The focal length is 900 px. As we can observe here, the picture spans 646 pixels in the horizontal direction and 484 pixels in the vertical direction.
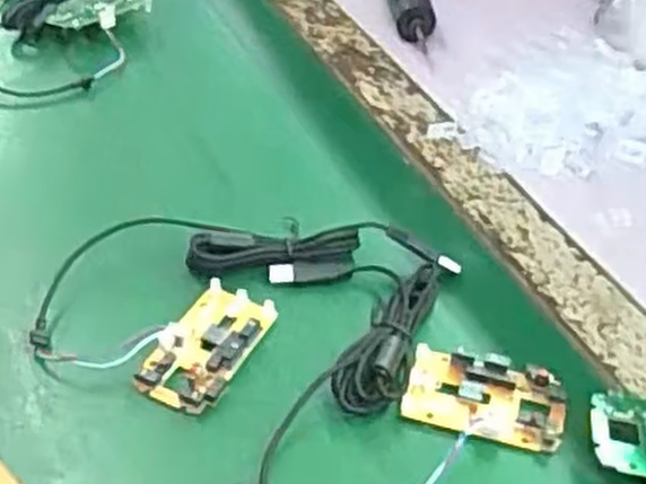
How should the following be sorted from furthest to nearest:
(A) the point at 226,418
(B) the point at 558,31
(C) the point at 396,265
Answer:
(B) the point at 558,31 > (C) the point at 396,265 > (A) the point at 226,418

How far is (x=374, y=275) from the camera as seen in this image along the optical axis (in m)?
0.53

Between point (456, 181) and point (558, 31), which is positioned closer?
point (456, 181)

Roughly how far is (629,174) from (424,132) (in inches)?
5.71

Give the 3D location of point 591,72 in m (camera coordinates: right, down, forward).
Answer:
(0.217, -0.137, 0.725)

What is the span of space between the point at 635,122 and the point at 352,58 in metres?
0.22

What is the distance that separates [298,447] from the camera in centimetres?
45.5

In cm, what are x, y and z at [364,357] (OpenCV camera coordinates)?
(2.1, 5.9, 46.8)

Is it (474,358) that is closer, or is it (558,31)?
(474,358)

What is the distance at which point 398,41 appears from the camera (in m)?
0.76

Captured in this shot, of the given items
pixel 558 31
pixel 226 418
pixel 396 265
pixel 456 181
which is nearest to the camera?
pixel 226 418

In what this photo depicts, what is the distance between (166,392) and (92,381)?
4.2cm

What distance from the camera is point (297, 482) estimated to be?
448 millimetres

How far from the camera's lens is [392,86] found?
69.4cm

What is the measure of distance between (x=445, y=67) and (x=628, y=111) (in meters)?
0.14

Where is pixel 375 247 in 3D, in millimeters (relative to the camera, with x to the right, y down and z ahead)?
(31, 3, 535)

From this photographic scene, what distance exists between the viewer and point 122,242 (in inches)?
21.25

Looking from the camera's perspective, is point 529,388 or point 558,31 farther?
point 558,31

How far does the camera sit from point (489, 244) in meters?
0.56

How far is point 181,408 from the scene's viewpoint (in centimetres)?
46.4

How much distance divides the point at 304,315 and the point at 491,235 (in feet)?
0.44

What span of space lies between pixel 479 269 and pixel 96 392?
0.766ft

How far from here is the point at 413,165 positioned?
0.62m
